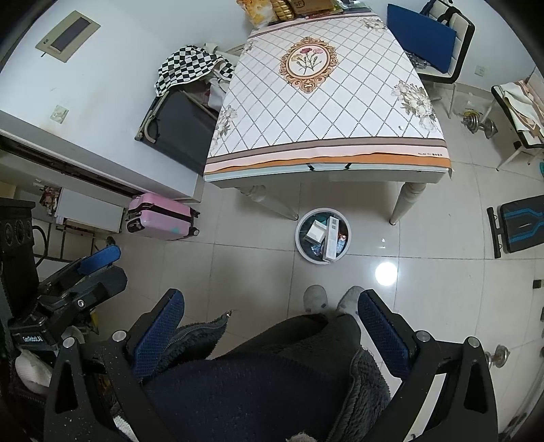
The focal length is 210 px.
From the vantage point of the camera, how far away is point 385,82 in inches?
16.39

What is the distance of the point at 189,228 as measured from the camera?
147.7 centimetres

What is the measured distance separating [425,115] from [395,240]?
0.748 meters

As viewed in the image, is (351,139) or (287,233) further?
(287,233)

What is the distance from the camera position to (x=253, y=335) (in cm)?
117.9

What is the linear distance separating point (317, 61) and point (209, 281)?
138.2 centimetres

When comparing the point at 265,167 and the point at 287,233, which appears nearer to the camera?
the point at 265,167

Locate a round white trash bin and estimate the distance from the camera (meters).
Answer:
[323, 235], 0.902 meters

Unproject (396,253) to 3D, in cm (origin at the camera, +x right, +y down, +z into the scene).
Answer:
(66.1, 11.6, 95.1)

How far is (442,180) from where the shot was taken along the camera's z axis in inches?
35.06

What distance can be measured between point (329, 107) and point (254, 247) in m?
0.957

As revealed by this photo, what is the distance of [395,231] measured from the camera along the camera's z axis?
3.190 ft

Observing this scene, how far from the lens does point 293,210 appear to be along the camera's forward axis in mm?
1234

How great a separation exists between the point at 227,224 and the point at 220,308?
1.859 ft

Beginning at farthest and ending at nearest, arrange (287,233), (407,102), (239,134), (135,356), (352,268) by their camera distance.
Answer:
(287,233)
(352,268)
(239,134)
(407,102)
(135,356)

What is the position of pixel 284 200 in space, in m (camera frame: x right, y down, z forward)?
(0.089, -0.192, 1.275)

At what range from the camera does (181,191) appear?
1397mm

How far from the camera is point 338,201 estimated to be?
1.134m
